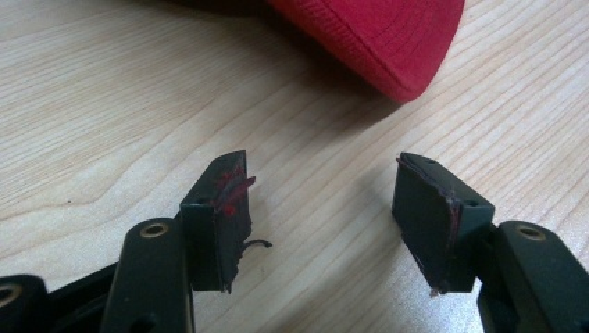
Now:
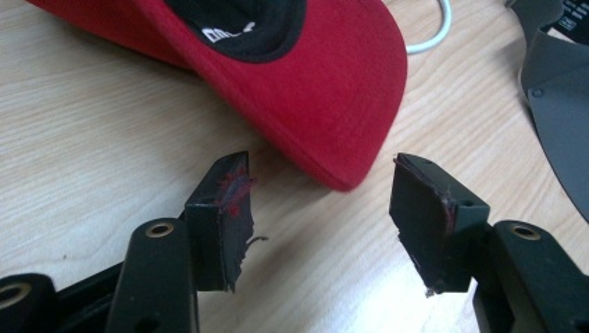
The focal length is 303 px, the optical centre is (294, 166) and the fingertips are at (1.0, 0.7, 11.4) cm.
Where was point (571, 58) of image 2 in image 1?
out of view
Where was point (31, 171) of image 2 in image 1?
[40, 116]
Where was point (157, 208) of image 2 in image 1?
[168, 148]
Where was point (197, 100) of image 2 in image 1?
[213, 36]
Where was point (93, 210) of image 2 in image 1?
[101, 152]
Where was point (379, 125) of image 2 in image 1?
[435, 42]
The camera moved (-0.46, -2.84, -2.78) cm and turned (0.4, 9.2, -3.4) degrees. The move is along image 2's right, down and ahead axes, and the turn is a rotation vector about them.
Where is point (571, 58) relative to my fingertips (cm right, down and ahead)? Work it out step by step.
In image 1: out of view, so can't triangulate
Depth ~ 19.1 cm
Right of the camera ~ 17.6 cm
Down from the camera ~ -6.9 cm
From the fingertips = (right, down, depth) - fingertips = (17.6, -6.9, 19.1) - (1.0, 0.7, 11.4) = (16.6, -7.6, 7.7) cm
Between the fingers? no
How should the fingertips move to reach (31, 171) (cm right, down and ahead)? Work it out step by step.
In image 1: (40, 116)
Lens distortion: small
Without the rotation = (40, 116) rotated by (-0.4, -9.2, 3.4) degrees = (-52, 91)
Parallax in x = -52 - 31 = -83 px
Pixels from centre = -52 - 294 = -346 px
Depth = (focal length * move right - pixels from centre * move ahead) / parallax = (303 * (-0.46) - (-346) * (-2.78)) / (-83) = (-139.38 - 961.88) / (-83) = -1101.26 / (-83) = 13.3 cm
Right of the camera ~ -11.7 cm
Down from the camera ~ 0.2 cm
From the fingertips = (right, down, depth) - fingertips = (-11.7, 0.2, 13.3) - (1.0, 0.7, 11.4) = (-12.7, -0.5, 1.9) cm
Between the fingers? no
